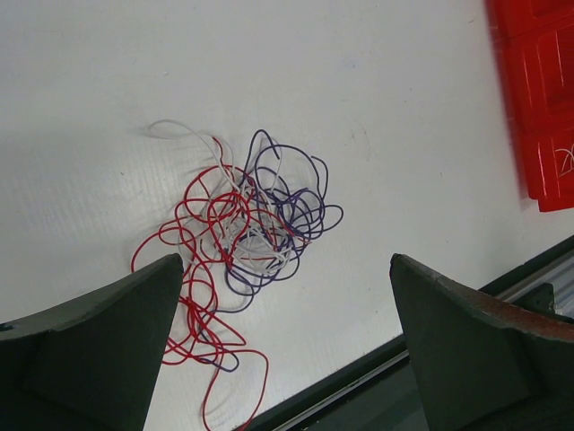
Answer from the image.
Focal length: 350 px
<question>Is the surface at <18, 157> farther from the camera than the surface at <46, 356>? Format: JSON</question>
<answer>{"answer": true}</answer>
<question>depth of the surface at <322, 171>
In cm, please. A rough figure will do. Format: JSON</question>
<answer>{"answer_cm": 34}</answer>
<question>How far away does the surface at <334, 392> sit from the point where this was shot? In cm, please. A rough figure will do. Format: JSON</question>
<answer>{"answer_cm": 37}</answer>
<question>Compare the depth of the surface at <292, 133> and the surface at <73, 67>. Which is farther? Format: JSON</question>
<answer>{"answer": "surface at <292, 133>"}</answer>
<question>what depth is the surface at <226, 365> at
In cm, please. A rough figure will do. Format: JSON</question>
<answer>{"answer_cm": 30}</answer>
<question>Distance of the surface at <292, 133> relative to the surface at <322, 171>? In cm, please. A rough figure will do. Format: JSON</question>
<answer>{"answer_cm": 5}</answer>
